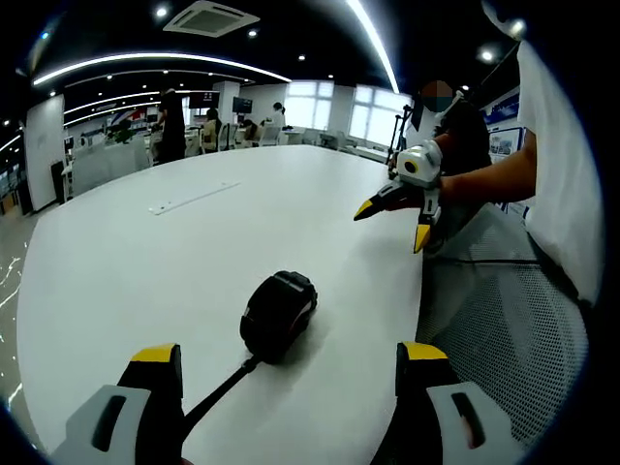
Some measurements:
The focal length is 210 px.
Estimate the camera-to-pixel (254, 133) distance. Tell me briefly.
Somewhere near 3.889 m.
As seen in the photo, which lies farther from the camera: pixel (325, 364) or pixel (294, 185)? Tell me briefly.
Pixel (294, 185) is more distant.
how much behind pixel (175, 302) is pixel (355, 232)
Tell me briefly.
By about 0.220 m.
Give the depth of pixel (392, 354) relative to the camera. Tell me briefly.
Roughly 0.212 m from the viewpoint.
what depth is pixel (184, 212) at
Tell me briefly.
That's 0.445 m.
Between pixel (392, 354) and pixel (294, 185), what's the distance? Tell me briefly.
Best guess: 0.597 m.
